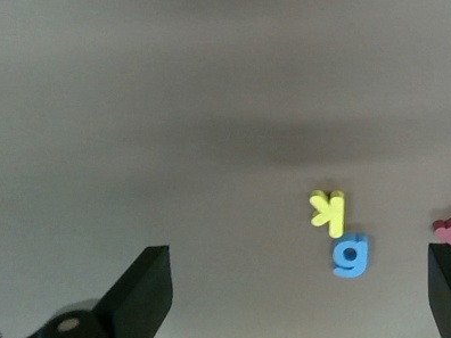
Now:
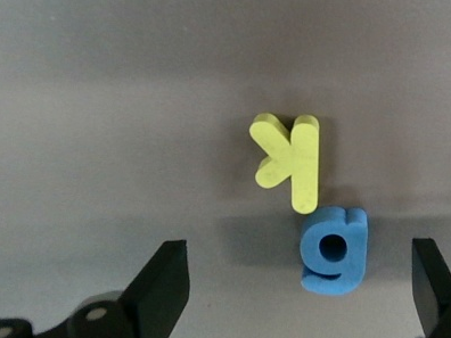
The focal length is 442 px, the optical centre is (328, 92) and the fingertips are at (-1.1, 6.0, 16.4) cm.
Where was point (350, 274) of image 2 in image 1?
[358, 267]
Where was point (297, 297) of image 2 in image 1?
[329, 278]
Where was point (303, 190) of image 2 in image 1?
[335, 227]
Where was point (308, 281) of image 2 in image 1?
[336, 270]
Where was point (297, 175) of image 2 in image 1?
[333, 220]
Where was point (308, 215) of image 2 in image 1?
[337, 238]
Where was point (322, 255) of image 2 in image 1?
[344, 258]
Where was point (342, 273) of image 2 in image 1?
[354, 266]
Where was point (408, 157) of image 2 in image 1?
[386, 210]
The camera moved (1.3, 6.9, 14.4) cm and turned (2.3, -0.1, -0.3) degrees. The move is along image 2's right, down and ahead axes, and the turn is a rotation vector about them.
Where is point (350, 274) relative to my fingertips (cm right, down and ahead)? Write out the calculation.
Same point in image 1: (358, 267)
Lens distortion: small
With the camera's turn undone = (358, 267) rotated by (-2.3, 0.1, 0.3) degrees = (358, 288)
Disparity in y = 288 − 274 = 14 px
Pixels from centre = 288 − 92 = 196 px
Depth = (focal length × move down − pixels from centre × move ahead) / disparity = (442 × 6.9 − 196 × 14.4) / 14 = (3049.8 − 2822.4) / 14 = 227.4 / 14 = 16.2 cm
Right of the camera = (x − centre x) × depth / focal length = (350 − 328) × 16.2 / 442 = 0.8 cm
Down from the camera = (y − centre y) × depth / focal length = (274 − 92) × 16.2 / 442 = 6.7 cm
Offset = (right, down, depth) − fingertips = (0.8, 6.7, 16.2) − (-1.1, 6.0, 16.4) = (1.9, 0.7, -0.2) cm
Would the fingertips close on that exact spot? yes
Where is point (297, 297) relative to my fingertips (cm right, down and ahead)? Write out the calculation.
Same point in image 1: (329, 278)
Lens distortion: small
With the camera's turn undone = (329, 278) rotated by (-2.3, 0.1, 0.3) degrees = (329, 299)
Disparity in x = 329 − 297 = 32 px
Pixels from centre = 329 − 328 = 1 px
Depth = (focal length × move right − pixels from centre × move ahead) / disparity = (442 × 1.3 − 1 × 14.4) / 32 = (574.6 − 14.4) / 32 = 560.2 / 32 = 17.5 cm
Right of the camera = (x − centre x) × depth / focal length = (297 − 328) × 17.5 / 442 = -1.2 cm
Down from the camera = (y − centre y) × depth / focal length = (297 − 92) × 17.5 / 442 = 8.1 cm
Offset = (right, down, depth) − fingertips = (-1.2, 8.1, 17.5) − (-1.1, 6.0, 16.4) = (-0.1, 2.1, 1.1) cm
Would the fingertips close on that exact spot? no
